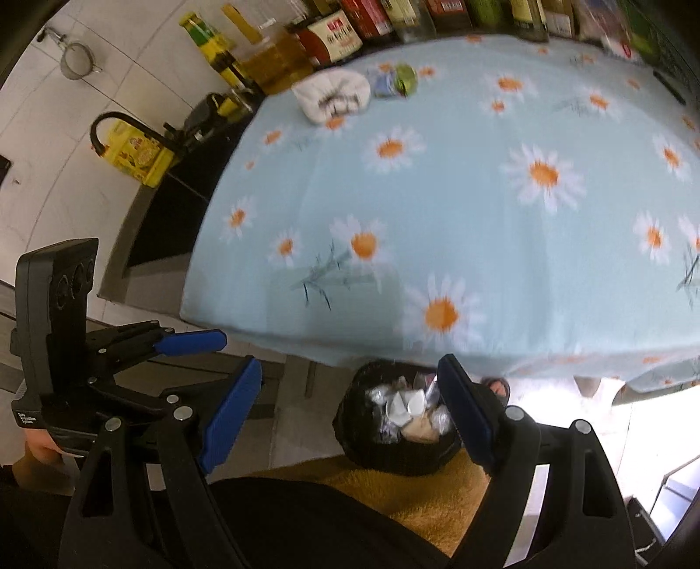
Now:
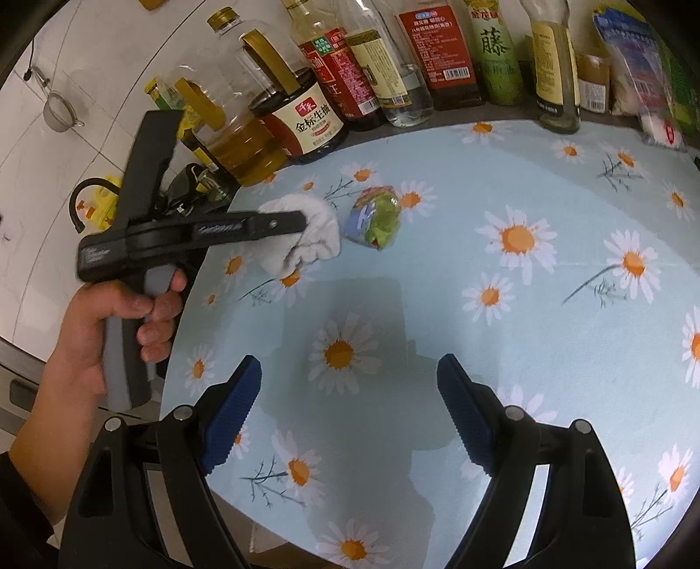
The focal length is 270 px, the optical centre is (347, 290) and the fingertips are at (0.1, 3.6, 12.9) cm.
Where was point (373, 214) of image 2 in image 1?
[397, 74]
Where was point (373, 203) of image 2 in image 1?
[395, 69]
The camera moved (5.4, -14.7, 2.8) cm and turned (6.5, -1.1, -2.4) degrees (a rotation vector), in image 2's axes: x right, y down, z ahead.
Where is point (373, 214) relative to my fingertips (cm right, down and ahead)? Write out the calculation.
In image 1: (397, 74)
Lens distortion: too large to triangulate
Depth by eye ≈ 21.5 cm
Right of the camera ≈ 2.2 cm
Down from the camera ≈ -6.2 cm
Offset = (right, down, depth) - fingertips = (2.2, -6.2, 21.5) - (0.1, 3.6, 12.9) = (2.1, -9.8, 8.6) cm
Between the fingers? no
